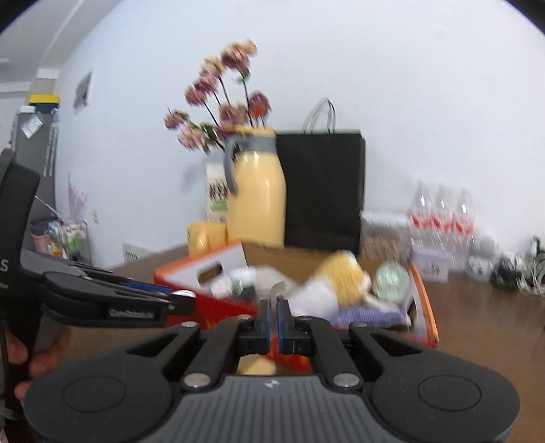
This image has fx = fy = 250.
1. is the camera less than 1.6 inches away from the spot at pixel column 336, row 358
No
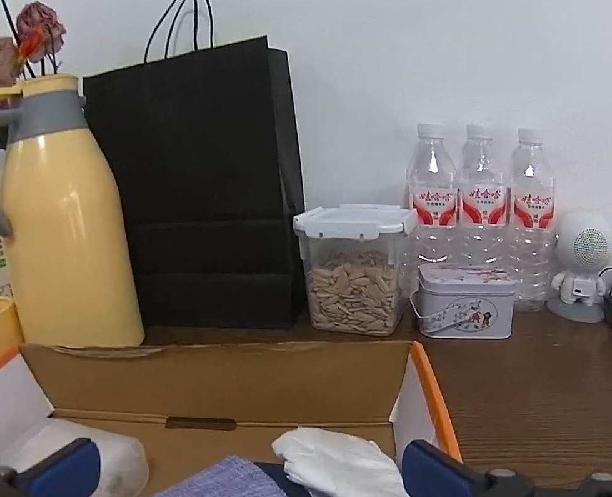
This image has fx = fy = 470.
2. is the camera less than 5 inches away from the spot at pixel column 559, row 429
No
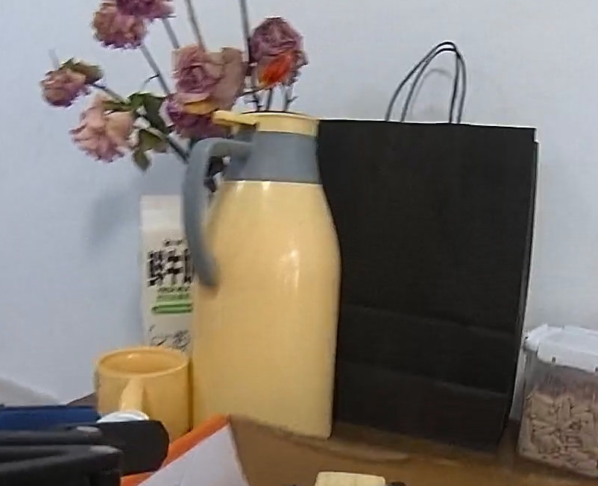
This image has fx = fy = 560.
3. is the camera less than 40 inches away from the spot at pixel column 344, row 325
Yes
